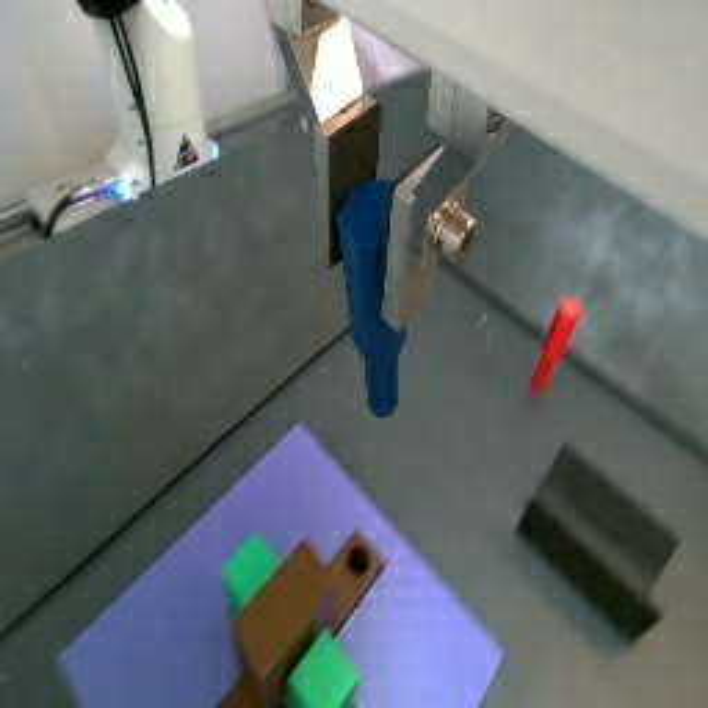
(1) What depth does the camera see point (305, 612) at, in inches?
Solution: 10.1 inches
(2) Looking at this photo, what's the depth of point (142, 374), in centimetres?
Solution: 42.5 centimetres
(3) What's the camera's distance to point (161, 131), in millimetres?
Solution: 556 millimetres
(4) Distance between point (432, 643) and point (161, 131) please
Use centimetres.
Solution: 54.0 centimetres
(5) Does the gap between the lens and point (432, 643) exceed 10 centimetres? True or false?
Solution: true
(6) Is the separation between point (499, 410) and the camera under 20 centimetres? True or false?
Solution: false
